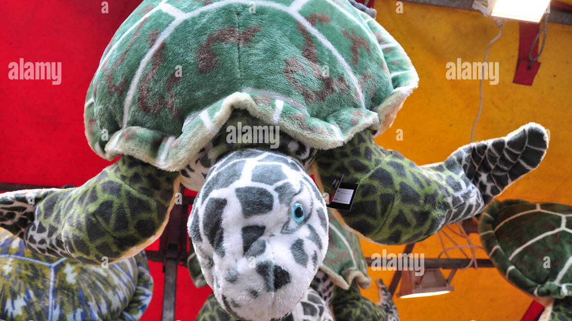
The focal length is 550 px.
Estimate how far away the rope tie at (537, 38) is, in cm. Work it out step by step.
Edge pixels: (545, 12), (530, 69)
True span ~ 24.0 cm
Span in the image = sqrt((545 - 530)**2 + (69 - 12)**2) = 59 px
Distance from the camera = focal length * true span / span in the image = 550 * 24.0 / 59 = 223.7 cm
